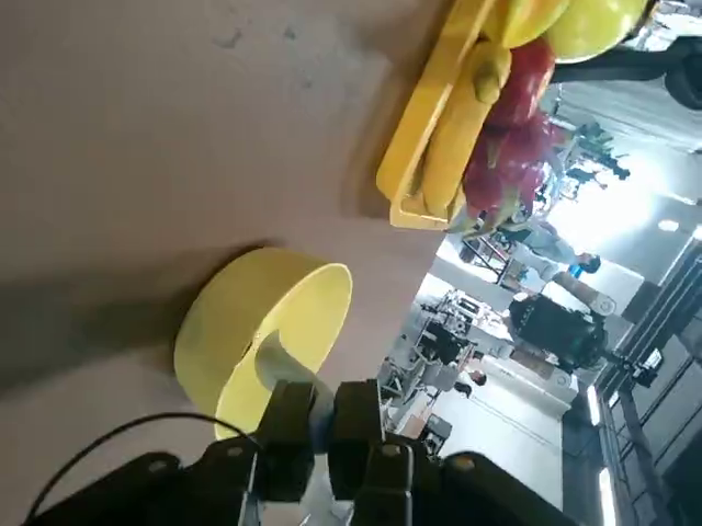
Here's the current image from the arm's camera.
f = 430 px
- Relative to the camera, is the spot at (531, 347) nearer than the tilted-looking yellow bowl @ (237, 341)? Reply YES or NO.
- NO.
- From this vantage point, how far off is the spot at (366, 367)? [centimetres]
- 68.7 cm.
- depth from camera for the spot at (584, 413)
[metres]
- 6.033 m.
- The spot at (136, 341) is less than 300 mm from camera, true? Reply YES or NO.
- YES.
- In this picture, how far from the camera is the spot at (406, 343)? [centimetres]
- 552.5 cm.
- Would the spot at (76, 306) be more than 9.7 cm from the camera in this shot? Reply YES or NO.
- YES.
